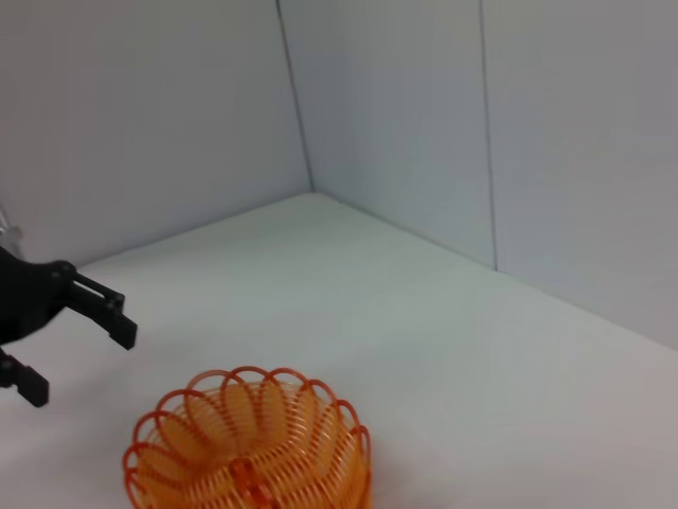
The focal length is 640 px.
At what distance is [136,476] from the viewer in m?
0.359

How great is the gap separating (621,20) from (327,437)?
30.9 centimetres

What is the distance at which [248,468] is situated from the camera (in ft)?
1.266

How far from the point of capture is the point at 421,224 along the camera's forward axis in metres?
0.684

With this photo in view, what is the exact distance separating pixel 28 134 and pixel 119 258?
0.558 ft

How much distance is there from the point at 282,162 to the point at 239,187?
67mm

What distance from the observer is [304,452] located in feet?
1.278

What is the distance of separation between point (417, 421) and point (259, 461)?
10.8 centimetres

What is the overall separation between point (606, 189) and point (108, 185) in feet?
1.851

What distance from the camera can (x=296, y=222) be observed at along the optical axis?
0.799 m

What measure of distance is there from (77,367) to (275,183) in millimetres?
394

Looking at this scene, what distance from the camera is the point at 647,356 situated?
451mm

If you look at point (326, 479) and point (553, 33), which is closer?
point (326, 479)

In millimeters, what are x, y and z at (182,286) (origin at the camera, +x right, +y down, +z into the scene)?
(-172, 33, 678)

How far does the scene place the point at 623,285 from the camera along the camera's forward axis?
47.3cm

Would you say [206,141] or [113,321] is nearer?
[113,321]

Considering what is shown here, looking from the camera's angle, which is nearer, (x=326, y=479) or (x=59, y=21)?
(x=326, y=479)

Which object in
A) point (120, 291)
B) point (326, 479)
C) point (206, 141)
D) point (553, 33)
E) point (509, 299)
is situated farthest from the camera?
point (206, 141)

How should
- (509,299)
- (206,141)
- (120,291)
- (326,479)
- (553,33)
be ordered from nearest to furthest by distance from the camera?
(326,479), (553,33), (509,299), (120,291), (206,141)

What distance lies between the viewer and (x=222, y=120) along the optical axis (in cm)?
81.1

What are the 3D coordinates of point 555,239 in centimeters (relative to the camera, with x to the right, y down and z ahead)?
(16.8, -1.3, 51.6)

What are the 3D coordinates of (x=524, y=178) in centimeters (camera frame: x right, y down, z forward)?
(14.5, -6.2, 52.2)

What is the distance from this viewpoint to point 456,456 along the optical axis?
1.292 feet
